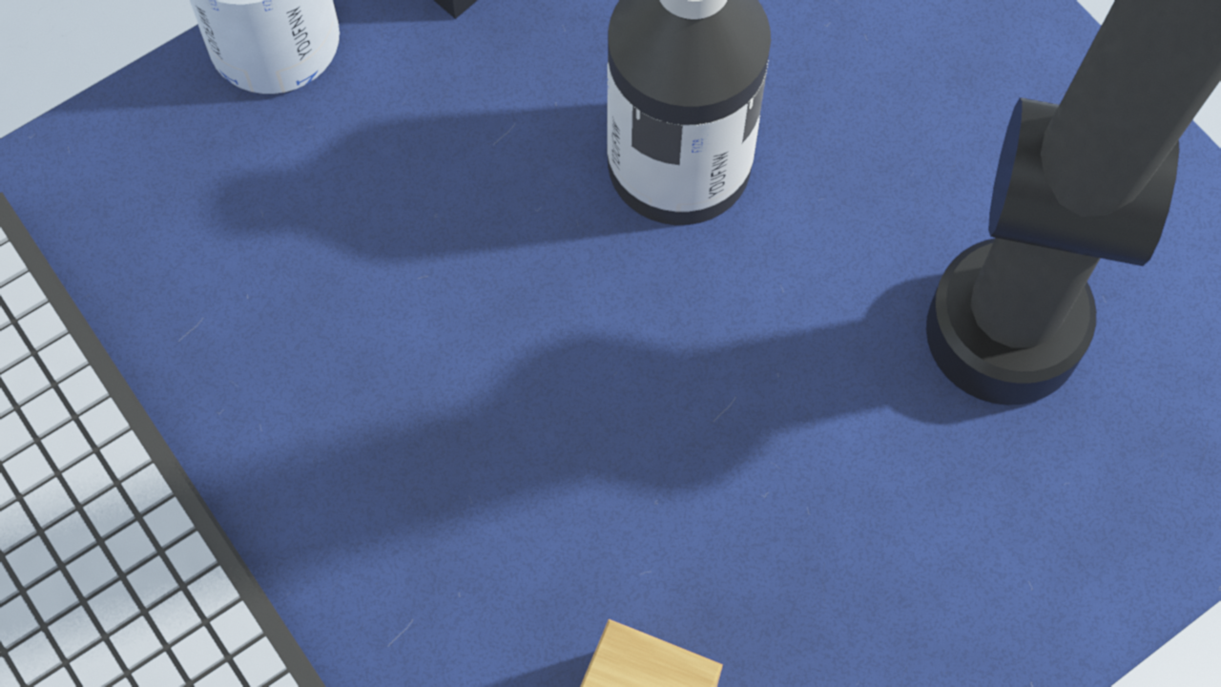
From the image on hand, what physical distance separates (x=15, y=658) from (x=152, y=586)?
6.3 centimetres

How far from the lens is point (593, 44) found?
90.1cm

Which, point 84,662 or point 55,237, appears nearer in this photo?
point 84,662

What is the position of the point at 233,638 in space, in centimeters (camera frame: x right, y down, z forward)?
(-16.0, 12.5, 76.6)

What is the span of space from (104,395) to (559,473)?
0.677 ft

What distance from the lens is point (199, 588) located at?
2.542ft

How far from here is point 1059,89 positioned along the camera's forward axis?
0.892m

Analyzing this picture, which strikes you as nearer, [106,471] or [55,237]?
[106,471]

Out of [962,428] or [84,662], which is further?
[962,428]

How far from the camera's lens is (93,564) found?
30.66 inches

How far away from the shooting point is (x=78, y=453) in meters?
0.798

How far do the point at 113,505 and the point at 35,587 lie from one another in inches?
1.84

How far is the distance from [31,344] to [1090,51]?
1.593 feet

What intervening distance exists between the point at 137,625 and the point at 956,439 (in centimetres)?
36.9

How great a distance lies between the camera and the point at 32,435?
80.5 centimetres

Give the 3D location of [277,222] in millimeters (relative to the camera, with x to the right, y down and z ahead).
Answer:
(-159, -57, 862)

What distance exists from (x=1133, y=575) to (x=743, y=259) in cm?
22.7

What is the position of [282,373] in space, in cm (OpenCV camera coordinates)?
(-15.0, 1.4, 83.2)

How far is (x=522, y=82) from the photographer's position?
35.14 inches

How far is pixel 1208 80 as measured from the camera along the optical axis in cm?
56.6

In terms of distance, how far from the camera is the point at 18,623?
2.522ft
